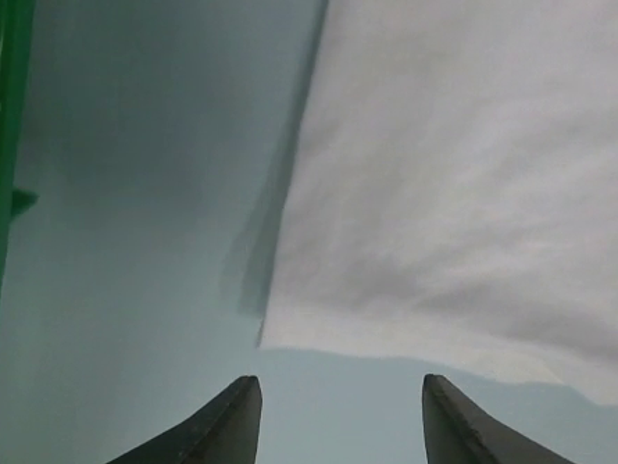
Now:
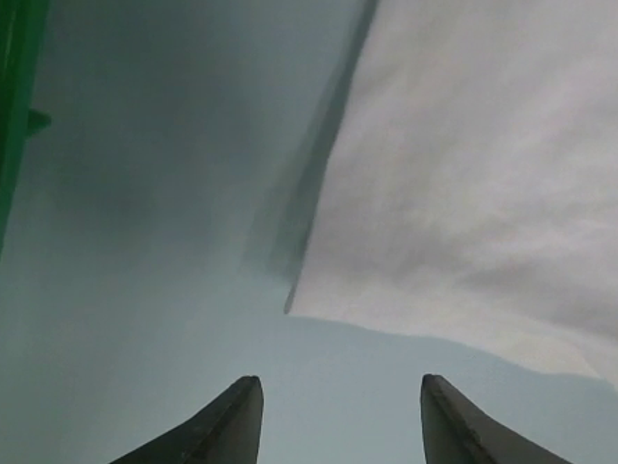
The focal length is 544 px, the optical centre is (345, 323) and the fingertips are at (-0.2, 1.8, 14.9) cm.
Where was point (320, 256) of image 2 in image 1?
[284, 293]
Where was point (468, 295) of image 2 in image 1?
[426, 317]
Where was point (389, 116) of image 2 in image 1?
[335, 166]
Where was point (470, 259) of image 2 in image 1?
[424, 285]
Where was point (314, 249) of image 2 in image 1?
[278, 287]
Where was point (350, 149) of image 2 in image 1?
[302, 198]
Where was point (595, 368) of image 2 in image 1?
[559, 376]
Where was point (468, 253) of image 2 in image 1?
[422, 280]
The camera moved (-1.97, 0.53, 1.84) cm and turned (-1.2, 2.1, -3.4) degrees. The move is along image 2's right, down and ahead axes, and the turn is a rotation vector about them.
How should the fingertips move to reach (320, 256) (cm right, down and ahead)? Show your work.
Same point in image 1: (284, 293)
Lens distortion: small
Without the rotation = (284, 293) rotated by (1.2, -2.1, 3.4) degrees = (266, 277)
Disparity in x = 266 - 320 = -54 px
Pixels from centre = 266 - 345 = -79 px
Depth = (focal length × move right - pixels from centre × move ahead) / disparity = (544 × (-1.97) - (-79) × 1.84) / (-54) = (-1071.68 - (-145.36)) / (-54) = -926.32 / (-54) = 17.2 cm
Right of the camera = (x - centre x) × depth / focal length = (320 - 345) × 17.2 / 544 = -0.8 cm
Down from the camera = (y - centre y) × depth / focal length = (256 - 323) × 17.2 / 544 = -2.1 cm
From the fingertips = (right, down, depth) - fingertips = (-0.8, -2.1, 17.2) - (-0.2, 1.8, 14.9) = (-0.6, -3.9, 2.3) cm
Between the fingers? no
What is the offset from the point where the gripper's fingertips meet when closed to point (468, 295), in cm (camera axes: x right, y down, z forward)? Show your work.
Same point in image 1: (426, 317)
Lens distortion: small
Without the rotation = (426, 317) rotated by (1.2, -2.1, 3.4) degrees = (406, 310)
Disparity in x = 406 - 468 = -62 px
Pixels from centre = 406 - 345 = 61 px
Depth = (focal length × move right - pixels from centre × move ahead) / disparity = (544 × (-1.97) - 61 × 1.84) / (-62) = (-1071.68 - 112.24) / (-62) = -1183.92 / (-62) = 19.1 cm
Right of the camera = (x - centre x) × depth / focal length = (468 - 345) × 19.1 / 544 = 4.3 cm
Down from the camera = (y - centre y) × depth / focal length = (295 - 323) × 19.1 / 544 = -1.0 cm
From the fingertips = (right, down, depth) - fingertips = (4.3, -1.0, 19.1) - (-0.2, 1.8, 14.9) = (4.5, -2.8, 4.2) cm
Between the fingers? no
